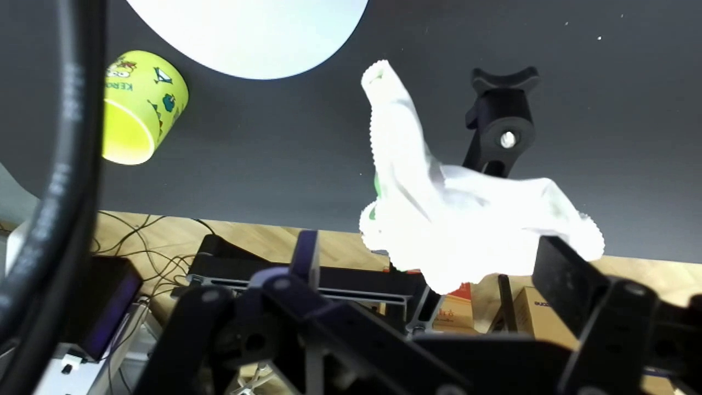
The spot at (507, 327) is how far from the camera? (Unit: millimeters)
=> 1875 millimeters
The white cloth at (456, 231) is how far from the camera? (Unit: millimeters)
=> 199 millimeters
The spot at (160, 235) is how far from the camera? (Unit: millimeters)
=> 2212 millimeters
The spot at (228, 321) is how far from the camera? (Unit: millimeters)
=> 105 millimeters
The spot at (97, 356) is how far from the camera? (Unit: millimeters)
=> 2136 millimeters
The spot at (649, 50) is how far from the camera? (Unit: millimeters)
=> 385 millimeters
